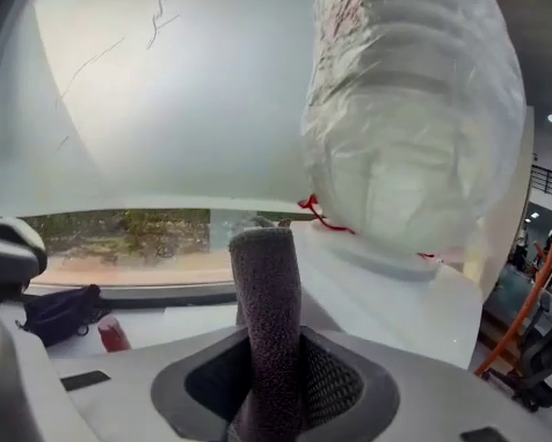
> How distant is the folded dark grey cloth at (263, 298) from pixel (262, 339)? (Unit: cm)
2.2cm
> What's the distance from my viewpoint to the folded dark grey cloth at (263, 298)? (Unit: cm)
8.3cm
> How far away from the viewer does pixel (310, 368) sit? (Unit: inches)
2.9in
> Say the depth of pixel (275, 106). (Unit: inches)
25.1in
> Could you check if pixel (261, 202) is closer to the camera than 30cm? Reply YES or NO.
NO
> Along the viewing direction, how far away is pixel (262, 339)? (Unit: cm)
7.8cm
